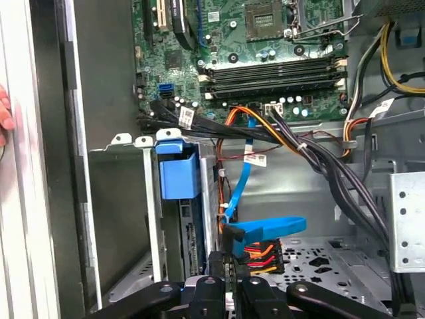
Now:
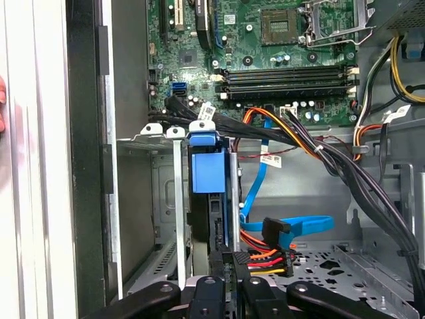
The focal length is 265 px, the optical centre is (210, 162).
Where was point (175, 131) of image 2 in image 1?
[144, 140]
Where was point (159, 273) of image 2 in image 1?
[145, 273]
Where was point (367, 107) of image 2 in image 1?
[358, 100]
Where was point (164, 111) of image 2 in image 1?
[152, 113]
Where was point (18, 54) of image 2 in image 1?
[15, 64]
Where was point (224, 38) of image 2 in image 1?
[207, 36]
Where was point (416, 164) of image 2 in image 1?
[399, 161]
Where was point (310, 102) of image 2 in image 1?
[297, 97]
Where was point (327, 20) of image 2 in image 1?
[314, 10]
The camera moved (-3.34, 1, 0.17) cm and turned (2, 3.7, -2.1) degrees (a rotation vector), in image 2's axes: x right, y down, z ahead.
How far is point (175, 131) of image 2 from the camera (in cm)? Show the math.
Match in image 1: (144, 140)
Lens distortion: small
With the camera's turn undone = (144, 140) rotated by (-2, -3.7, 2.1) degrees = (126, 146)
Shift in x = 126 - 175 = -49 px
Pixels from centre = 126 - 210 = -84 px
Depth = (focal length × move right - pixels from centre × move ahead) / shift = (265 × (-3.34) - (-84) × 0.17) / (-49) = (-885.1 - (-14.28)) / (-49) = -870.82 / (-49) = 17.8 cm
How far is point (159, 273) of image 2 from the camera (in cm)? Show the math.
Match in image 1: (145, 273)
Lens distortion: small
With the camera's turn undone = (145, 273) rotated by (-2, -3.7, 2.1) degrees = (121, 283)
Shift in x = 121 - 159 = -38 px
Pixels from centre = 121 - 210 = -89 px
Depth = (focal length × move right - pixels from centre × move ahead) / shift = (265 × (-3.34) - (-89) × 0.17) / (-38) = (-885.1 - (-15.13)) / (-38) = -869.97 / (-38) = 22.9 cm
